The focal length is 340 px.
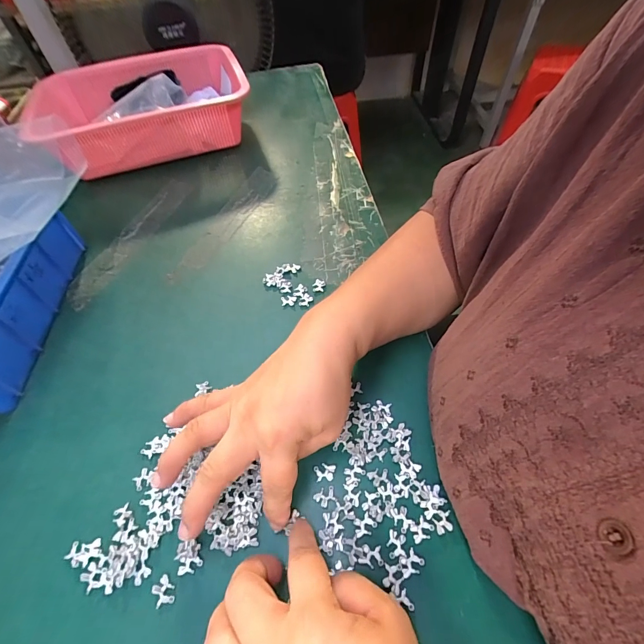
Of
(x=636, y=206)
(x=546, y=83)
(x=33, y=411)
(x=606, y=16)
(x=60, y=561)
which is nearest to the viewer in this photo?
(x=636, y=206)

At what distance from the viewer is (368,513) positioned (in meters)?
0.240

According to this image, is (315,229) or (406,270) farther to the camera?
(315,229)

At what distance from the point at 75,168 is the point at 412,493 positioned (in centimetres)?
55.5

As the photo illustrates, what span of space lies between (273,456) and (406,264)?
180mm

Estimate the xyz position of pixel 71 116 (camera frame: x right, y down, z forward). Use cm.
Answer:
(-39.5, -32.5, 54.3)

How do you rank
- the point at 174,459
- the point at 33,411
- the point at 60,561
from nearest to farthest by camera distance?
the point at 174,459 < the point at 60,561 < the point at 33,411

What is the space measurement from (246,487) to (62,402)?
19.2cm

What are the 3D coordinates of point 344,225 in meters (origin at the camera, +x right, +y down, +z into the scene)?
(0.027, -0.116, 0.415)

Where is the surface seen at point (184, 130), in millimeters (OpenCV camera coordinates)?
(-188, -261, 470)

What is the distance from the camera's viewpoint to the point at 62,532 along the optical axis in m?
0.249

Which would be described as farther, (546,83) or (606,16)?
(606,16)

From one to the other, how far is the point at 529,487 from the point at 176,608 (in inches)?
8.94

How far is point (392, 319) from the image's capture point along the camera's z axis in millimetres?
265

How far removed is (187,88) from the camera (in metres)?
0.612

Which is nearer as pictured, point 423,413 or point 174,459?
point 174,459

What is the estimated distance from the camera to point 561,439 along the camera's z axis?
165 millimetres

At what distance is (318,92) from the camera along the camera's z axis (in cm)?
61.9

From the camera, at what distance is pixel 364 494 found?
0.811 feet

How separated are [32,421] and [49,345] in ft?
0.260

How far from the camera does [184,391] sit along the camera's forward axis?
304 millimetres

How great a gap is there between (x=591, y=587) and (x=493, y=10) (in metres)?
2.147

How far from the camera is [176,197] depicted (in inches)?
17.93
